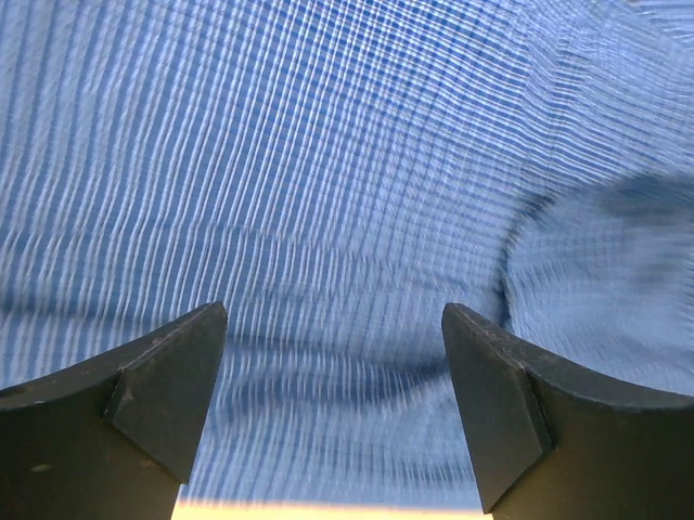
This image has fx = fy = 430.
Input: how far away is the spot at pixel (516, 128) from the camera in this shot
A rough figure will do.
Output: The depth is 0.28 meters.
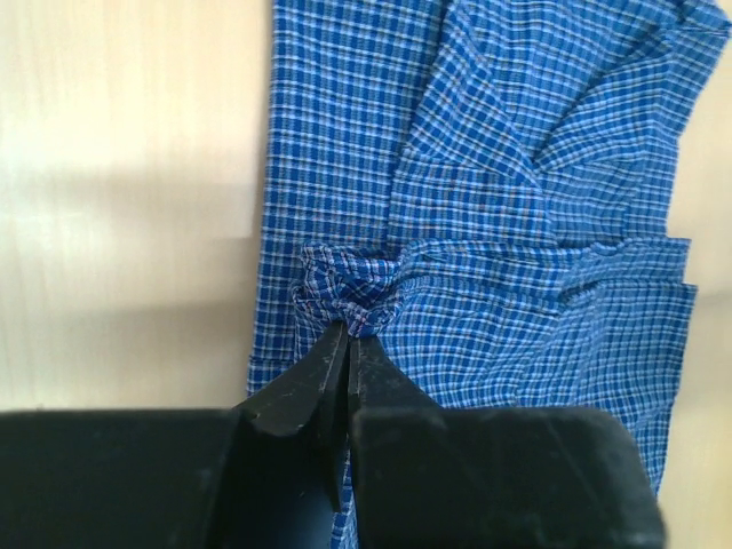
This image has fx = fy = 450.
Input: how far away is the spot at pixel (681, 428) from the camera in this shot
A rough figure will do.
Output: The depth is 0.32 meters.
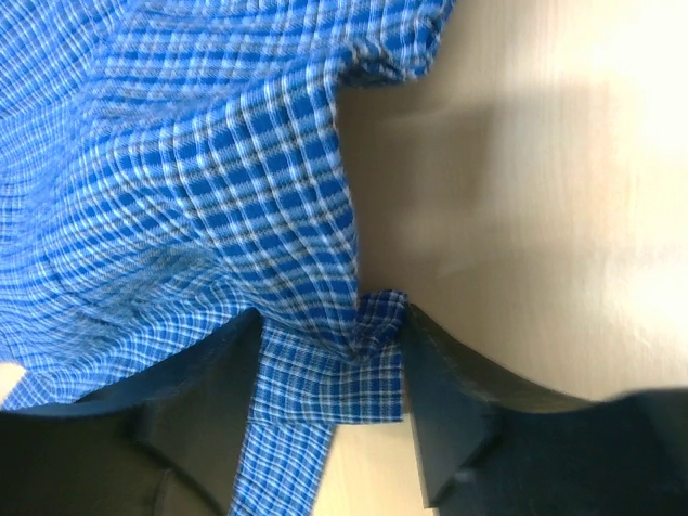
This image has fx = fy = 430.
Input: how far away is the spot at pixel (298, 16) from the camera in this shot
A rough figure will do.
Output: The depth is 0.11 meters.
